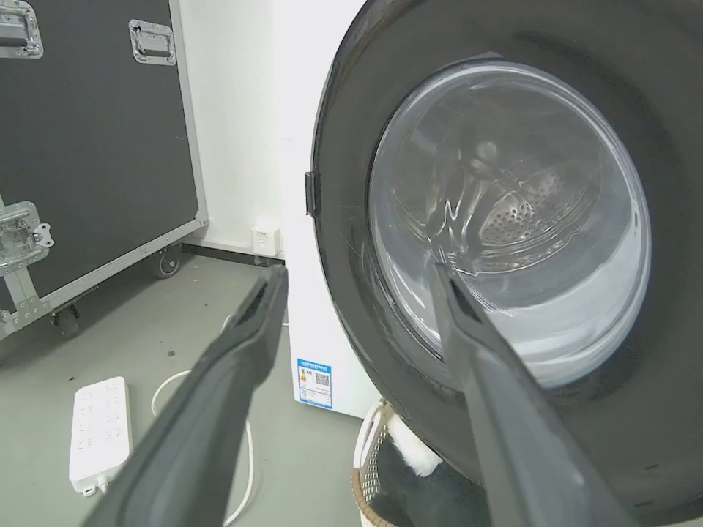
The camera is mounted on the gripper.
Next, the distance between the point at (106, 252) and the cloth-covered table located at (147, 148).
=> I can't tell, because I don't see any cloth-covered table.
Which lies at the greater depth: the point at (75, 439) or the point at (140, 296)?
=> the point at (140, 296)
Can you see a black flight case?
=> yes
